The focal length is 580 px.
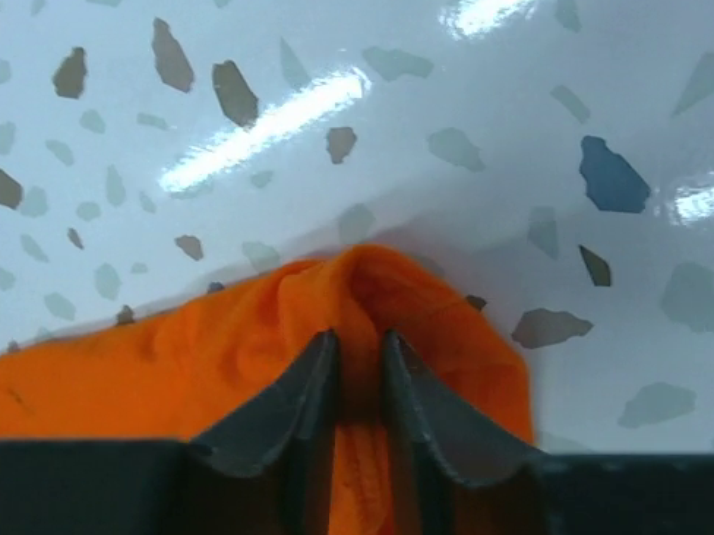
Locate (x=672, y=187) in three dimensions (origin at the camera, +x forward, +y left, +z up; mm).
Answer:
(133, -74, 19)

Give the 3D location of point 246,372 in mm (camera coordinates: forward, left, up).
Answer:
(176, 34, -32)

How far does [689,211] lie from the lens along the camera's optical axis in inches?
5.24

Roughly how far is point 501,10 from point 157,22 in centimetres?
9.7

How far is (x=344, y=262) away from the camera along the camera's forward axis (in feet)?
0.50

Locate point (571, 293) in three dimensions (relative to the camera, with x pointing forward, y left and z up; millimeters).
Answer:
(151, -57, -7)

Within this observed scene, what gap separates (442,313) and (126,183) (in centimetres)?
11.4

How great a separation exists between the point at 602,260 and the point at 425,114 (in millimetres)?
58

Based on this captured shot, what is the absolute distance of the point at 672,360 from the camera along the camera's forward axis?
14.8 centimetres

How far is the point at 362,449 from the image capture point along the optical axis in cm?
14.4

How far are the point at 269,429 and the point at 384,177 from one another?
91mm

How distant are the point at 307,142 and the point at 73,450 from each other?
0.14m

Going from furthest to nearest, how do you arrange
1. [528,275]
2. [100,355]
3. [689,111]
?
[100,355], [528,275], [689,111]

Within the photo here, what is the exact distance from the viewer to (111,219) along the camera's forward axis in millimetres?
201

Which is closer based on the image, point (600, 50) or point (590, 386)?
point (600, 50)

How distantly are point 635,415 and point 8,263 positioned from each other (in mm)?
234

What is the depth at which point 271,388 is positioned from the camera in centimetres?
10.3

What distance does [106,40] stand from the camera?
0.17m

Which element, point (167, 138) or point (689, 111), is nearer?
point (689, 111)

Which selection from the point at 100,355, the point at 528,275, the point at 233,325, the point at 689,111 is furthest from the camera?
the point at 100,355

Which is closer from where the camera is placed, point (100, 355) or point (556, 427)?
point (556, 427)

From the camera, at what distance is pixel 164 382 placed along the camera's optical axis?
0.673 feet

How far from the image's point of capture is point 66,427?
242 mm
